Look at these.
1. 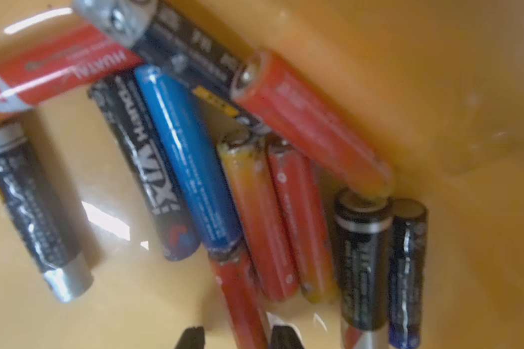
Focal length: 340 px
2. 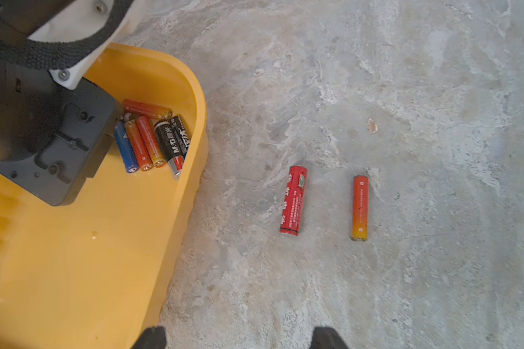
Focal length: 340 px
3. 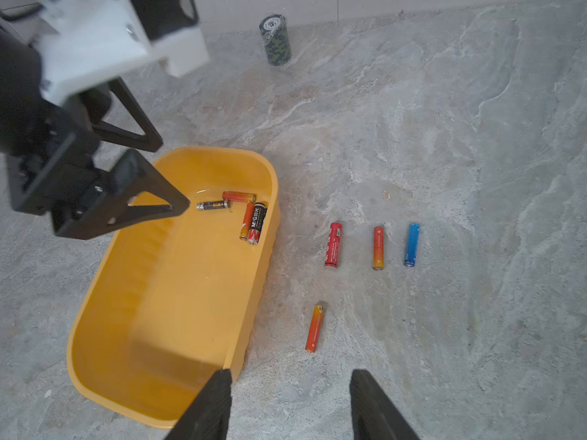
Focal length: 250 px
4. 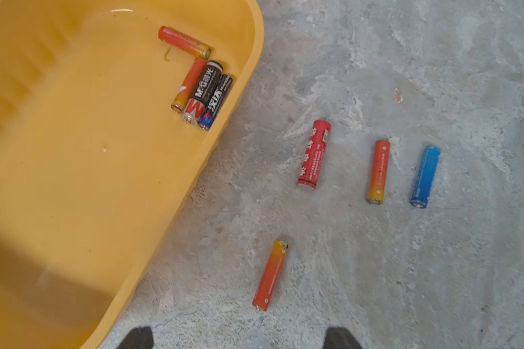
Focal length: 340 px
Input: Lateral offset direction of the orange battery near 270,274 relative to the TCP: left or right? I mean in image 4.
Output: Right.
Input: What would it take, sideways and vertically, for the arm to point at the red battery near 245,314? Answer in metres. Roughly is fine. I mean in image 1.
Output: 0.00 m to the right and 0.01 m up.
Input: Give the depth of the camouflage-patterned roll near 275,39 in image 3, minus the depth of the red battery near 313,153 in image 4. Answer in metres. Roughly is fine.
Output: 0.14 m.
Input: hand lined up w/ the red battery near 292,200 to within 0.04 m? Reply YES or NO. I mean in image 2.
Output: NO.
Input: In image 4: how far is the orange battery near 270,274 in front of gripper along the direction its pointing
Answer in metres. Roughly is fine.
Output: 0.10 m.
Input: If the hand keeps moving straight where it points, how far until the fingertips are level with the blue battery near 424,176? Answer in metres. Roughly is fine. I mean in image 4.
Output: 0.15 m.
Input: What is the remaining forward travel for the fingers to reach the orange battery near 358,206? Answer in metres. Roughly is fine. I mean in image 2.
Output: 0.14 m.
